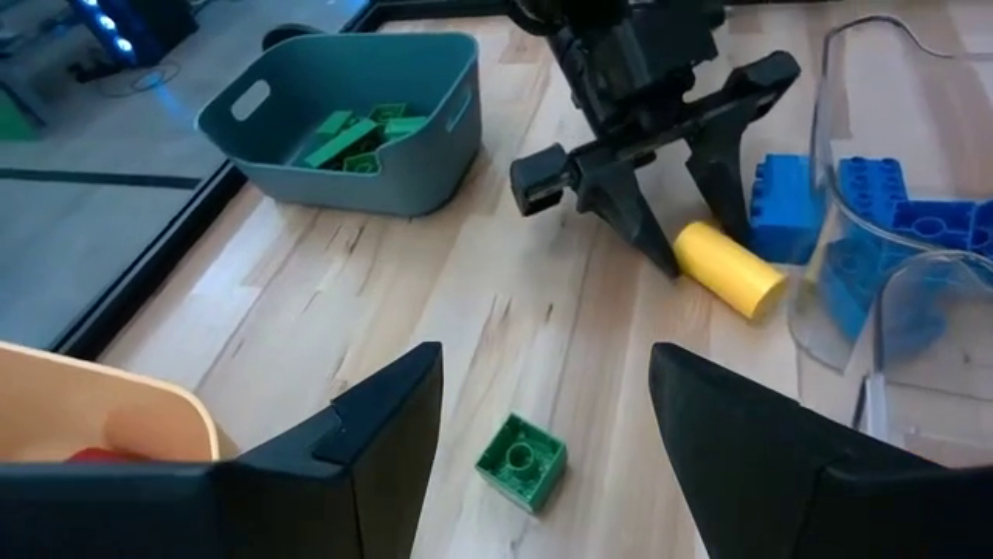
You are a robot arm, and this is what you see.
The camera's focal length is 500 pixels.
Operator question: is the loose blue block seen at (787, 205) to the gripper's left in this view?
no

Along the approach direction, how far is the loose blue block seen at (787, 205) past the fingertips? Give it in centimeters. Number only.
20

